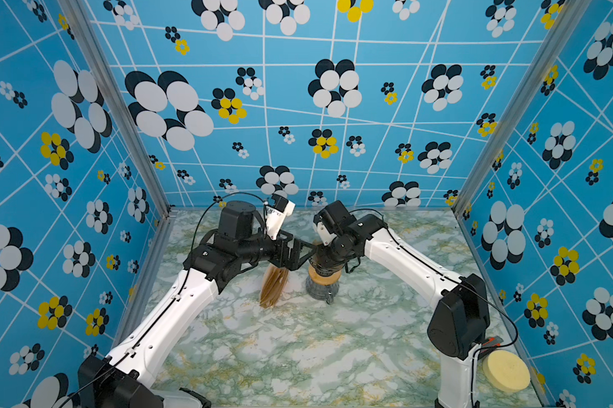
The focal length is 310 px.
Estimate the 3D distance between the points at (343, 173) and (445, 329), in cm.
74.6
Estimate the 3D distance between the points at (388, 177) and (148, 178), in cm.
89.2
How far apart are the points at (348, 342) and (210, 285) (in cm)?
53.8
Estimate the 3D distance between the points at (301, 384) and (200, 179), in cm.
79.8
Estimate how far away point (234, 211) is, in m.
0.555
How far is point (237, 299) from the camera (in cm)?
98.4
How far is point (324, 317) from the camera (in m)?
0.942
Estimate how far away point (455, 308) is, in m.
0.483
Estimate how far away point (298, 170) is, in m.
1.137
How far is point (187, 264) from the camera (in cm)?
52.5
